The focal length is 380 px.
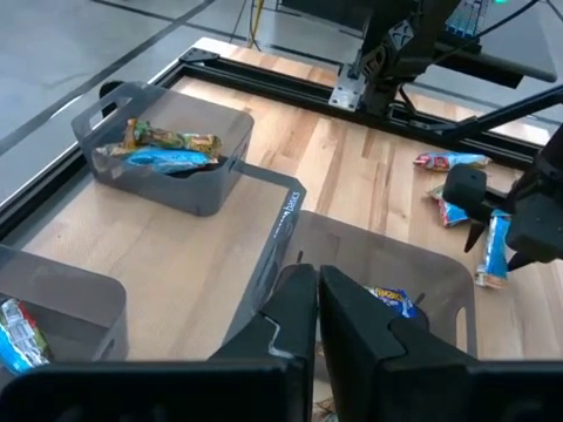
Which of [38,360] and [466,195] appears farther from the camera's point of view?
[466,195]

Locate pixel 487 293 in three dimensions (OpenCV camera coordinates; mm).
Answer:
(250, 101, 458)

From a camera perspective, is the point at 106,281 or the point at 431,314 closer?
the point at 106,281

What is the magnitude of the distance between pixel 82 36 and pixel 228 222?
2698mm

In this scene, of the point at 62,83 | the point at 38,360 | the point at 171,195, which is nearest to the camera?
the point at 38,360

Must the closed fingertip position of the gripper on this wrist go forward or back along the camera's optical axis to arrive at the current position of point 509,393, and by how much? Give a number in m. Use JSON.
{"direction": "back", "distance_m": 0.074}

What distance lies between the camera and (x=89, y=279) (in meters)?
0.319

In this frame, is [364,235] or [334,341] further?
[364,235]

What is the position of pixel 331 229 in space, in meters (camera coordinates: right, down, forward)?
(0.054, 0.020, 0.413)

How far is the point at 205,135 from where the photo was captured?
556 millimetres

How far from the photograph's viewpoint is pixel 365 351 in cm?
6.4

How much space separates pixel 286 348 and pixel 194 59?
29.71 inches

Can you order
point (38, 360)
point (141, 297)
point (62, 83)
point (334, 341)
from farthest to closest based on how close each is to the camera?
1. point (62, 83)
2. point (141, 297)
3. point (38, 360)
4. point (334, 341)

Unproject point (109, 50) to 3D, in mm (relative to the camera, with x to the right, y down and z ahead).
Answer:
(-1120, -1044, 2471)

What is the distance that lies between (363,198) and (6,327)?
43.4 centimetres

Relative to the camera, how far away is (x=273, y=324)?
6.9cm

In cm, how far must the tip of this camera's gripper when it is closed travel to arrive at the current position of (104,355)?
25.1

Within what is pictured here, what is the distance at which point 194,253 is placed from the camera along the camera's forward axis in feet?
1.443

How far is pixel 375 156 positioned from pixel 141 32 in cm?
265.7

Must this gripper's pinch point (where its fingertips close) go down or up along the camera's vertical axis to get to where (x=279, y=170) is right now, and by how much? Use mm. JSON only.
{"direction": "up", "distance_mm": 80}

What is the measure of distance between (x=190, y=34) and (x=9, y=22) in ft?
3.885

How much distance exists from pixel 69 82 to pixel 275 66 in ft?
6.127

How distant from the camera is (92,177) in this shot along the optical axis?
50.1 cm

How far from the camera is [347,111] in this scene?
2.228 feet

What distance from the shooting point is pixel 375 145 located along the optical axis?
64.5 centimetres

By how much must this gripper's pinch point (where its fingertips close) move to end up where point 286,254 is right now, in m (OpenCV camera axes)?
(-0.004, 0.032, 0.339)

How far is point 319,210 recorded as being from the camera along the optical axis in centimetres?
51.9
